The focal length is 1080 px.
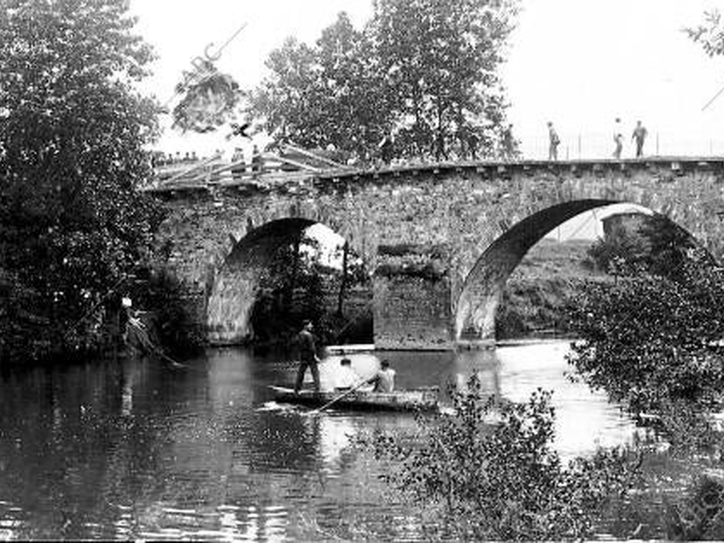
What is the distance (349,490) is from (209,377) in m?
14.9

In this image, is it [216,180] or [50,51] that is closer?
[50,51]

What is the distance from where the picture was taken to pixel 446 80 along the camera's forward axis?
39.7m

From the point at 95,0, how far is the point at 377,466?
22099 mm

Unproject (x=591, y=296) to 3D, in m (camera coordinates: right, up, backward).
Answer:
(3.79, -0.41, -17.77)

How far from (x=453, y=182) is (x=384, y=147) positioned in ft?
12.2

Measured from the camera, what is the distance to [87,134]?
30.8 m

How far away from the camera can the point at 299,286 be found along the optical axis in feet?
140

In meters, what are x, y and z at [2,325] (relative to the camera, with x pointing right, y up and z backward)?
(-9.87, -1.50, -30.07)

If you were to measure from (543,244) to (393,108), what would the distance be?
1701cm

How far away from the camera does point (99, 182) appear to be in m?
31.5

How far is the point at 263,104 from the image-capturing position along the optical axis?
48840 millimetres

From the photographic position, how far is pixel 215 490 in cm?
1307

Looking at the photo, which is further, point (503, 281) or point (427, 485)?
point (503, 281)

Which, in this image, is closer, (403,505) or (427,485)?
(427,485)

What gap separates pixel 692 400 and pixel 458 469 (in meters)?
7.74

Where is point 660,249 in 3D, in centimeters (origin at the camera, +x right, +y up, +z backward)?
(1089, 79, -3916)

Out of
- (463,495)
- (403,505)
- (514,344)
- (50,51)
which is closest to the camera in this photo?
(463,495)

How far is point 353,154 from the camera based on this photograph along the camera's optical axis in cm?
4306

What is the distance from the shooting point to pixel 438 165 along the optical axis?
33.2 metres

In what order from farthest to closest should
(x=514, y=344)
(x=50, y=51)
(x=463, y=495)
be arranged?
(x=514, y=344) → (x=50, y=51) → (x=463, y=495)

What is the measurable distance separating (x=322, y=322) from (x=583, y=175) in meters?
14.2

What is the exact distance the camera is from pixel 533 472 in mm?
9273
